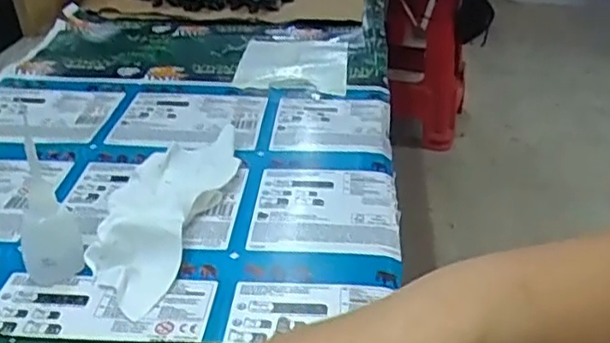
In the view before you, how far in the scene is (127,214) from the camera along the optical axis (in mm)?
436

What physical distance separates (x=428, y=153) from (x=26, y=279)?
1.83 metres

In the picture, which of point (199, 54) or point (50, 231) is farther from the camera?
point (199, 54)

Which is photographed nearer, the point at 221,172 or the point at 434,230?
the point at 221,172

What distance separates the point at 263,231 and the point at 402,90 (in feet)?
5.29

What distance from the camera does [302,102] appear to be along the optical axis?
0.65 meters

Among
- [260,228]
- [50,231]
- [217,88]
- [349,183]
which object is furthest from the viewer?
[217,88]

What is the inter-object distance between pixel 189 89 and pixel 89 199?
21.2cm

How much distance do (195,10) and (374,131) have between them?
437 mm

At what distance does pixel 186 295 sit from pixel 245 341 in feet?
0.18

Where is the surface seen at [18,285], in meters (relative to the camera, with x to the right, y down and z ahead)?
(-0.180, 0.072, 0.408)

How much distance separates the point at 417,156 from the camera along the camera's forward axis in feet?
6.82

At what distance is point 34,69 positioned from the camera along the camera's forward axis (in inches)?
27.93

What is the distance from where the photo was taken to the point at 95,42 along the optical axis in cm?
80.2

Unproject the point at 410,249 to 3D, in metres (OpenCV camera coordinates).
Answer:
(0.275, 0.201, 1.681)

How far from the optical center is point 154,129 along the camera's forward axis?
1.950 feet

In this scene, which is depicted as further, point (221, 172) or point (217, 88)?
point (217, 88)

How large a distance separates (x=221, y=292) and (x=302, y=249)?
0.07 metres

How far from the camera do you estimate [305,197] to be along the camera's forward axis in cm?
49.3

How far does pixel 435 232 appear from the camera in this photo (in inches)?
67.80

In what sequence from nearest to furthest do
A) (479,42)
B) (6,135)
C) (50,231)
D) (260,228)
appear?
1. (50,231)
2. (260,228)
3. (6,135)
4. (479,42)

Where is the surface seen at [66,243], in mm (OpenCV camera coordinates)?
(-150, 45, 408)

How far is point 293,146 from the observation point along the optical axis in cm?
56.7
